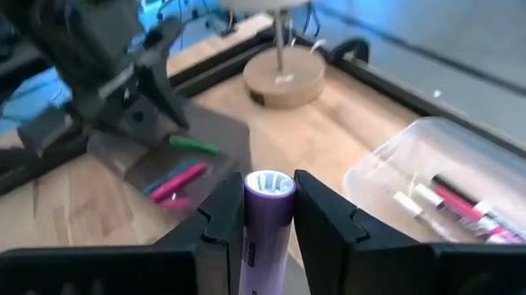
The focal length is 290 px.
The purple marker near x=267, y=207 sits 20 mm from the gripper's fingertips.
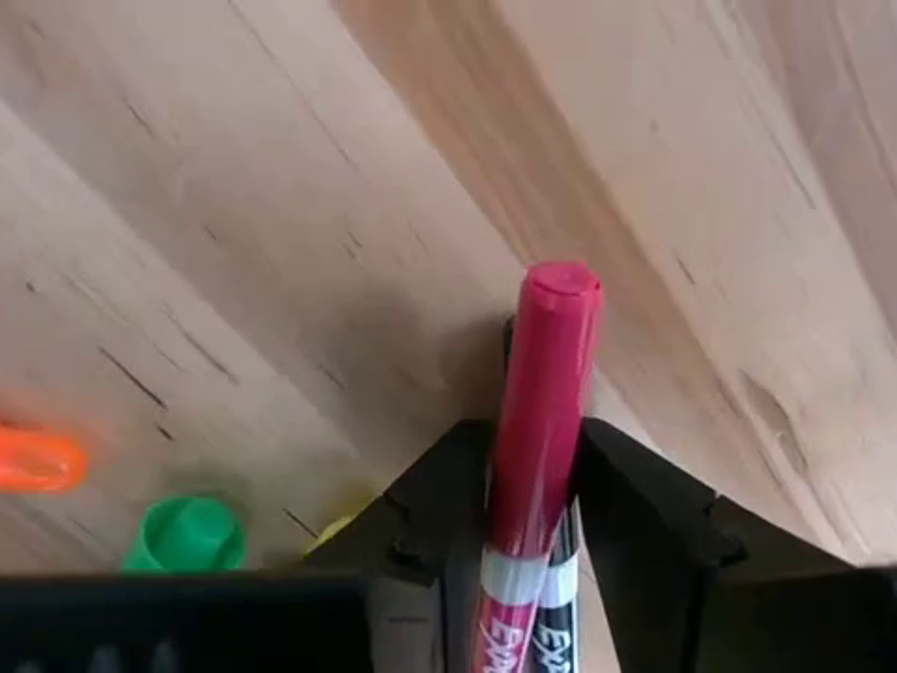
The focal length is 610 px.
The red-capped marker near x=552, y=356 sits 32 mm from the gripper's fingertips.
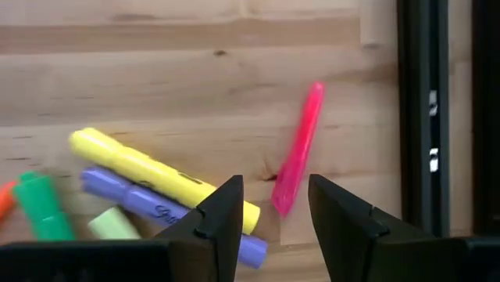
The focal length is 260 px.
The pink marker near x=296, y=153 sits 67 mm from the gripper's fingertips.
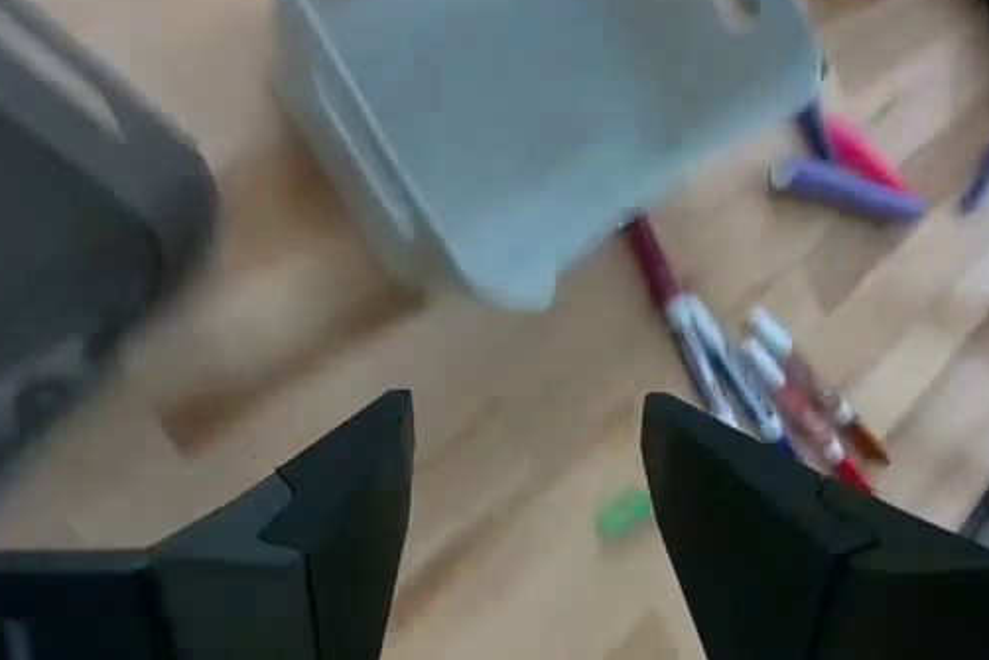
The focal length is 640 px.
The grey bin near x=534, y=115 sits 220 mm from the gripper's fingertips.
